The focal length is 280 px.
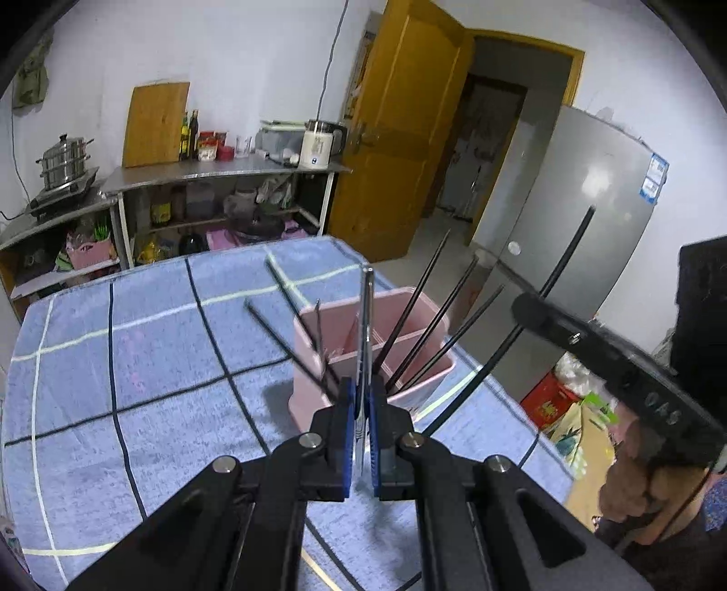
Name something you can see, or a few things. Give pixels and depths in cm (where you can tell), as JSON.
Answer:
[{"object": "pink holder", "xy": [313, 391], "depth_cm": 23.2}, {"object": "thin silver utensil", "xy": [365, 318]}, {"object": "blue checked tabletop", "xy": [136, 363], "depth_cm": 28.4}]

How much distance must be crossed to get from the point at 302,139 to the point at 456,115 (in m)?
2.531

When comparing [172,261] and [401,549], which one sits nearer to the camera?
[401,549]

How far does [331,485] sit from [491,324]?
1.269 meters

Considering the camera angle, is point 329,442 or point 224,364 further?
point 224,364

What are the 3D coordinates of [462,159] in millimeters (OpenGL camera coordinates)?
(1355, 2014, -3119)

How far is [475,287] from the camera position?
85.60 inches

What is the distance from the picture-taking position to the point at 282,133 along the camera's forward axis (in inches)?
45.80

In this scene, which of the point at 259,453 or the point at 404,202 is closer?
the point at 259,453

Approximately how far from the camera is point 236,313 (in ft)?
1.327

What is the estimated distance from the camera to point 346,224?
165.8cm

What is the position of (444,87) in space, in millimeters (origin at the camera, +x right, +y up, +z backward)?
(549, 1453, -1310)

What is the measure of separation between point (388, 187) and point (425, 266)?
2.623ft

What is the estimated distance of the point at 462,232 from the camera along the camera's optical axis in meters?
3.279

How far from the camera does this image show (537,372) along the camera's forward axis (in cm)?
106.5

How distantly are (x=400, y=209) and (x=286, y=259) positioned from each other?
1.528m

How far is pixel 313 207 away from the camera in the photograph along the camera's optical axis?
4.987 ft

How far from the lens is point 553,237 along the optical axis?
85.7cm
